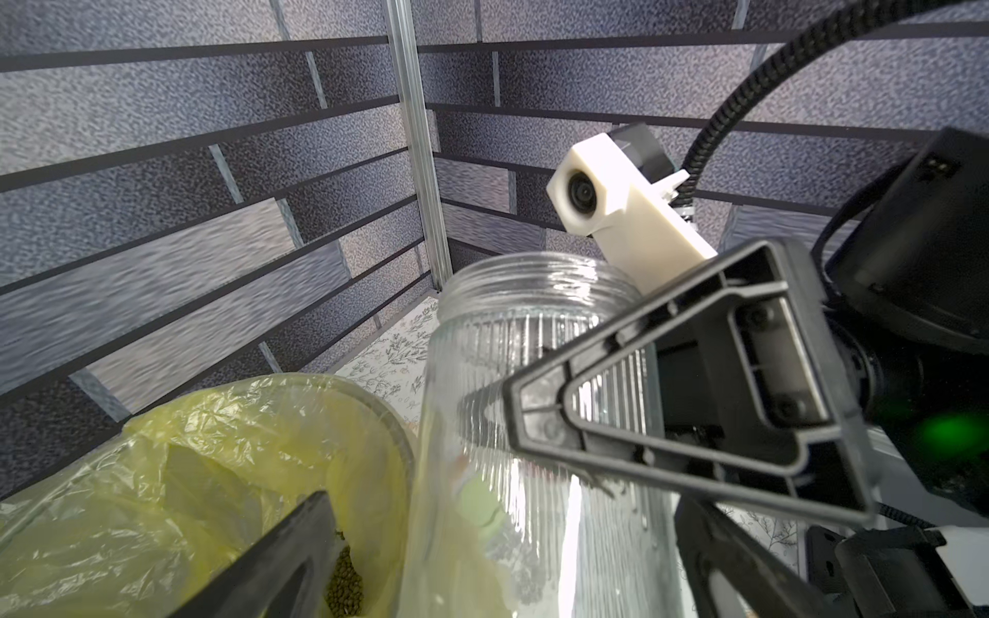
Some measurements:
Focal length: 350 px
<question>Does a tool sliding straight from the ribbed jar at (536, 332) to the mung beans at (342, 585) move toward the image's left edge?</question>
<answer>yes</answer>
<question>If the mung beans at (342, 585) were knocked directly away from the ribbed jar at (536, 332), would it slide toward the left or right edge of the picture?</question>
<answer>left</answer>
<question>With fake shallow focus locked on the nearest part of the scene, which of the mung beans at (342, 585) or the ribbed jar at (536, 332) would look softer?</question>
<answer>the mung beans</answer>
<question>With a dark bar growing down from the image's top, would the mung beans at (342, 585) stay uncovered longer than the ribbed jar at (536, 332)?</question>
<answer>yes</answer>
